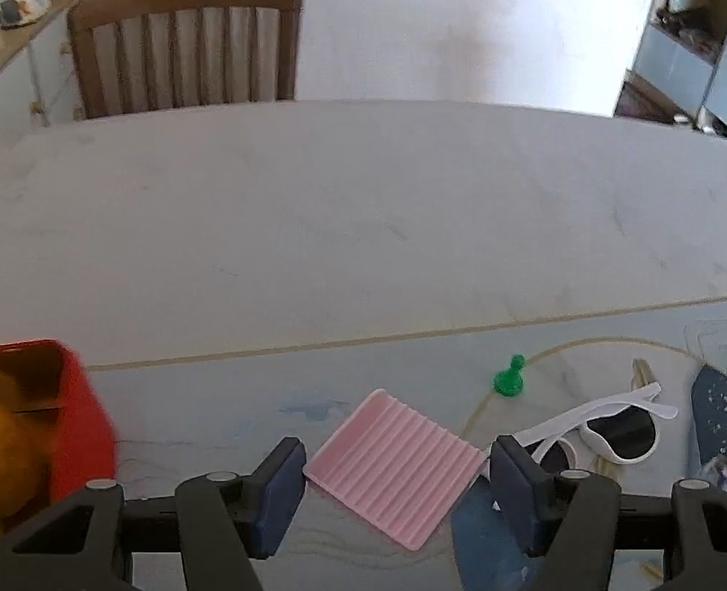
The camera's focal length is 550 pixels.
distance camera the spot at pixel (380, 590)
I'd say 20.9 cm.

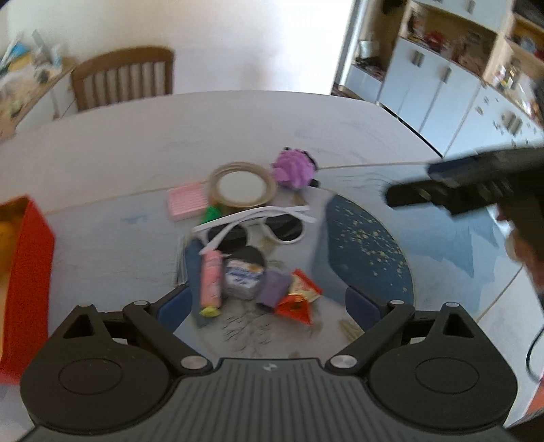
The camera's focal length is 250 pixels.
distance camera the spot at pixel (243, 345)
I'd say 19.0 cm.

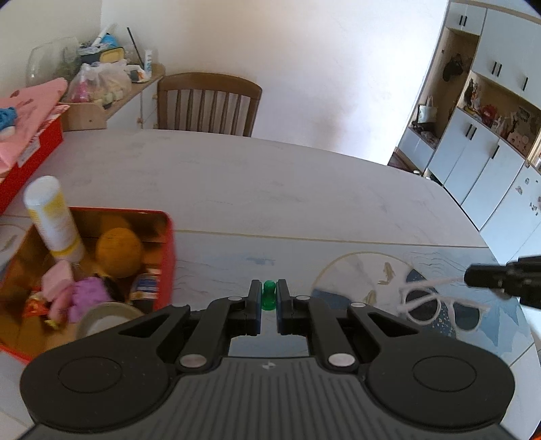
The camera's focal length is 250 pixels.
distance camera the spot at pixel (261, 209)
I'd say 38.9 cm.

